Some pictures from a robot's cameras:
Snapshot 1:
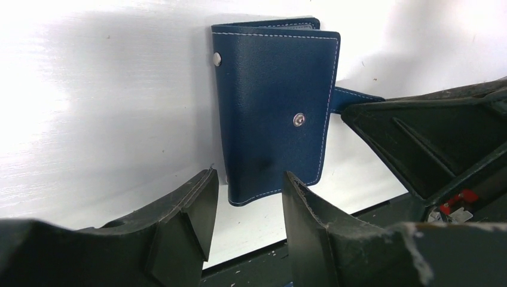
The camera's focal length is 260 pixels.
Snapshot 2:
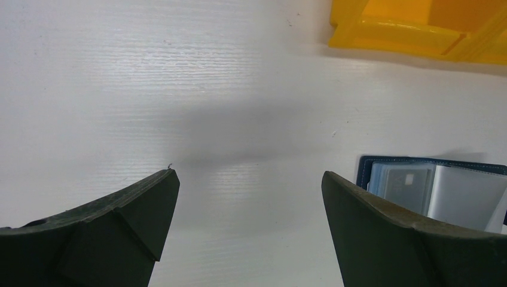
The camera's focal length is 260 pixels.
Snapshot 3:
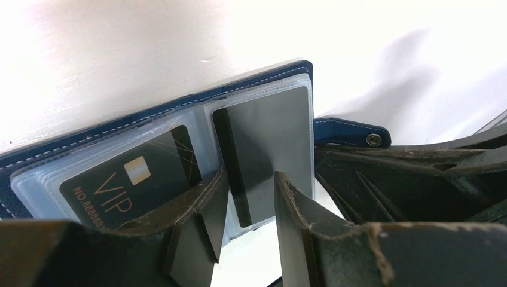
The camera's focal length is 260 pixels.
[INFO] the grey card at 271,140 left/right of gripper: right
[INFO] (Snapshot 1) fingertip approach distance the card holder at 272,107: 1in
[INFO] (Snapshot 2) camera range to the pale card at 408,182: 10in
